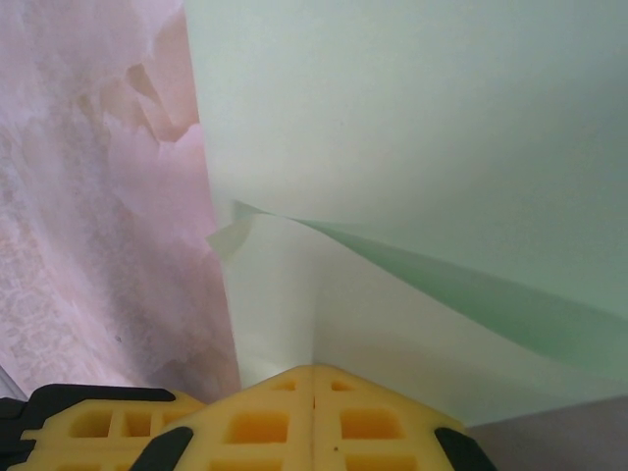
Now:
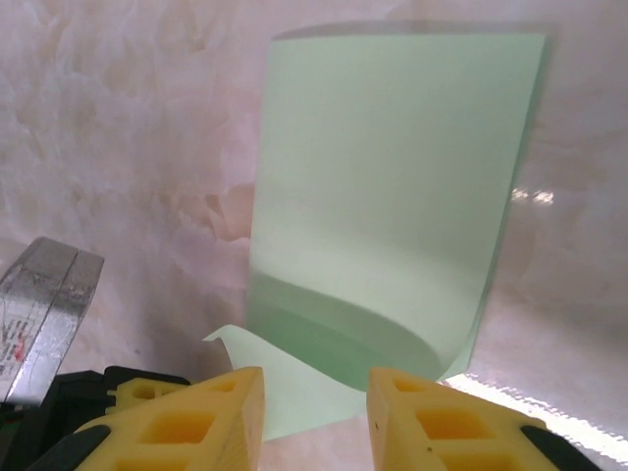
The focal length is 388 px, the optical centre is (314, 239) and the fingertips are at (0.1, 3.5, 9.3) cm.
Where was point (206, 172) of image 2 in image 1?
[118, 27]
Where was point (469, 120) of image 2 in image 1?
out of view
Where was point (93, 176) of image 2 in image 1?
[10, 104]
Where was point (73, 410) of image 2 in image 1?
out of view
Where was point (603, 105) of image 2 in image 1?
out of view
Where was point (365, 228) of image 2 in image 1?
out of view
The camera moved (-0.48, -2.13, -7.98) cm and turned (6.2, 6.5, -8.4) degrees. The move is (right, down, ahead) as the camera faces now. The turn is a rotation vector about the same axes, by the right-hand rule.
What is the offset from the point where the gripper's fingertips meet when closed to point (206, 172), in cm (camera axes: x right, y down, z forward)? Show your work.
In image 1: (118, 27)
Lens distortion: small
With the camera's turn undone = (118, 27) rotated by (-6.2, -6.5, 8.4) degrees = (104, 39)
Shift in y = 39 - 172 = -133 px
Pixels from centre = 39 - 239 = -200 px
Depth = (focal length * move down - pixels from centre * move ahead) / shift = (388 * (-2.13) - (-200) * (-7.98)) / (-133) = (-826.44 - 1596) / (-133) = -2422.44 / (-133) = 18.2 cm
Right of the camera = (x - centre x) * depth / focal length = (206 - 314) * 18.2 / 388 = -5.1 cm
Down from the camera = (y - centre y) * depth / focal length = (172 - 239) * 18.2 / 388 = -3.1 cm
Offset = (right, down, depth) - fingertips = (-5.1, -3.1, 18.2) - (0.1, 3.5, 9.3) = (-5.2, -6.6, 8.9) cm
If I closed now, would that point be between the fingertips? no
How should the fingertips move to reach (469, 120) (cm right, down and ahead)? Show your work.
In image 1: out of view, so can't triangulate
Depth: about 11.5 cm
Right of the camera = (x - centre x) * depth / focal length = (469 - 314) * 11.5 / 388 = 4.6 cm
Down from the camera = (y - centre y) * depth / focal length = (120 - 239) * 11.5 / 388 = -3.5 cm
Offset = (right, down, depth) - fingertips = (4.6, -3.5, 11.5) - (0.1, 3.5, 9.3) = (4.5, -7.0, 2.2) cm
If I closed now, would that point be between the fingertips? no
